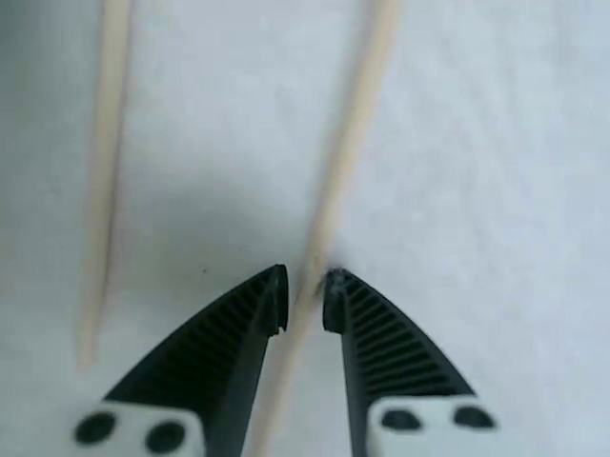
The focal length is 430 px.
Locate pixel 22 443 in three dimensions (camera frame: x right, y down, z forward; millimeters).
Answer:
(-107, 79, 156)

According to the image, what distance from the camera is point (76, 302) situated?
0.419 ft

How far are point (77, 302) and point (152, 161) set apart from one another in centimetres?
5.2

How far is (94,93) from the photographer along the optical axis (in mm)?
102

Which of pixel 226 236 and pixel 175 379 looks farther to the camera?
pixel 226 236

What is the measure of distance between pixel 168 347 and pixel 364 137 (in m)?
0.066

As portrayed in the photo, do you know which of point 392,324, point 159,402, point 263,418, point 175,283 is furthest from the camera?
point 263,418

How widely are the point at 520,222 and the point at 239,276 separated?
77mm

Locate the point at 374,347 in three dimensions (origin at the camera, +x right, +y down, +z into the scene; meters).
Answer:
(0.013, 0.026, 0.096)

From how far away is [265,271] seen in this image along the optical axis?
11.8cm

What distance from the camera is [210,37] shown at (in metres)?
0.096

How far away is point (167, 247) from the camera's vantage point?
11.9 cm

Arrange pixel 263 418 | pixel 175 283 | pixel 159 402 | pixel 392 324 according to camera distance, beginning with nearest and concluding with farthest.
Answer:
pixel 159 402, pixel 392 324, pixel 175 283, pixel 263 418

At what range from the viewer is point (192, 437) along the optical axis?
72mm

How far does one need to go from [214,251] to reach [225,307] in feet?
0.062

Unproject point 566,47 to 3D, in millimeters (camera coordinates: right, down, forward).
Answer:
(55, -40, 94)

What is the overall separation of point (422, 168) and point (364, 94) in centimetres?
2.3

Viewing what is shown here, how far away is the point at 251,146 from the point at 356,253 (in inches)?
1.59

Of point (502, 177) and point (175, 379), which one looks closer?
point (175, 379)

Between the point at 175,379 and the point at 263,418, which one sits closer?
the point at 175,379

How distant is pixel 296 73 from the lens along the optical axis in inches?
3.89

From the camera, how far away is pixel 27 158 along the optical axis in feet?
0.359

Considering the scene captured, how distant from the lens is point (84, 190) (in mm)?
113
